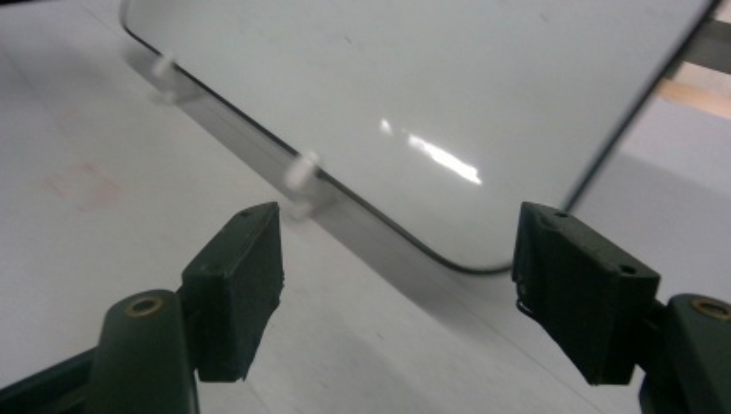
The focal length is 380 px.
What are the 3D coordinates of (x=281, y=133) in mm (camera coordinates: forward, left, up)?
(214, 47, 42)

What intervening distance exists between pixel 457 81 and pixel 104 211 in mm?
206

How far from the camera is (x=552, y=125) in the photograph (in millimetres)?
151

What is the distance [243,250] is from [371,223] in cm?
14.0

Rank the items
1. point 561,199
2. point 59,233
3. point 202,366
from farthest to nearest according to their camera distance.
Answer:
1. point 59,233
2. point 561,199
3. point 202,366

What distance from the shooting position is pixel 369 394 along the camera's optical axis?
5.84 inches

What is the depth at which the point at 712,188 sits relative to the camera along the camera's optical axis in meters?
0.245

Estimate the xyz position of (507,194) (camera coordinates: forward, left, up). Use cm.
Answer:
(15.3, -5.8, 0.5)

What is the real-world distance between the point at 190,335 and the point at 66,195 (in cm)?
21.6

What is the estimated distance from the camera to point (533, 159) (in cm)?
15.1

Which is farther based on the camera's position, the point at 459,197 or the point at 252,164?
the point at 252,164

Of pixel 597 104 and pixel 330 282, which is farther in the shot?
pixel 330 282

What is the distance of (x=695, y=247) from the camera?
0.685 ft

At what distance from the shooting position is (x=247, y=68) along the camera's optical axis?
240 mm

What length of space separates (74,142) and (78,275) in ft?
0.407

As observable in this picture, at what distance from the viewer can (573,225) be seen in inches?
3.32

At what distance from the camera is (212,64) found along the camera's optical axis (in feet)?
0.843
